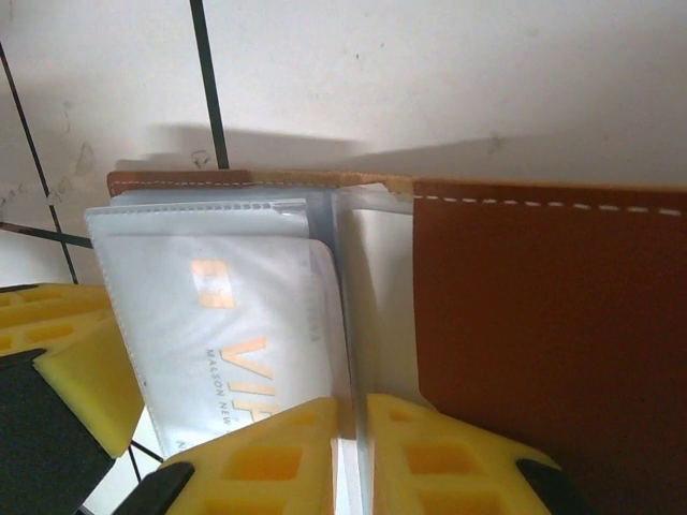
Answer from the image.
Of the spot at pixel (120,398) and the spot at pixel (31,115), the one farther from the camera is the spot at pixel (31,115).
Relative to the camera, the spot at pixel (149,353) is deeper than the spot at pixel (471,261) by 34 millimetres.
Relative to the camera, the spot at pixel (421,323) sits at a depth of 81 millimetres.
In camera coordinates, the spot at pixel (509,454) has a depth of 64 millimetres.
